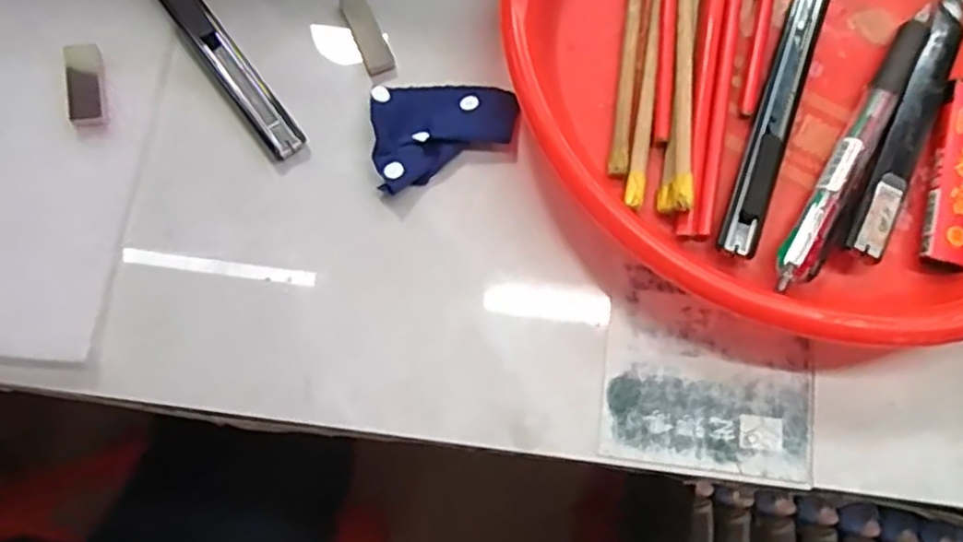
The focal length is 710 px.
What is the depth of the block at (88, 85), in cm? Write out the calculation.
Edge pixels: (81, 43), (88, 126)
Actual size across the line of sight ≈ 3.5 cm
Apparent size = sqrt((88 - 81)^2 + (126 - 43)^2) = 83 px
Depth = focal length * actual size / apparent size = 710 * 3.5 / 83 = 29.9 cm
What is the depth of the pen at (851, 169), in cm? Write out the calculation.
Edge pixels: (927, 22), (781, 291)
Actual size across the line of sight ≈ 12.3 cm
Apparent size = sqrt((927 - 781)^2 + (291 - 22)^2) = 306 px
Depth = focal length * actual size / apparent size = 710 * 12.3 / 306 = 28.5 cm
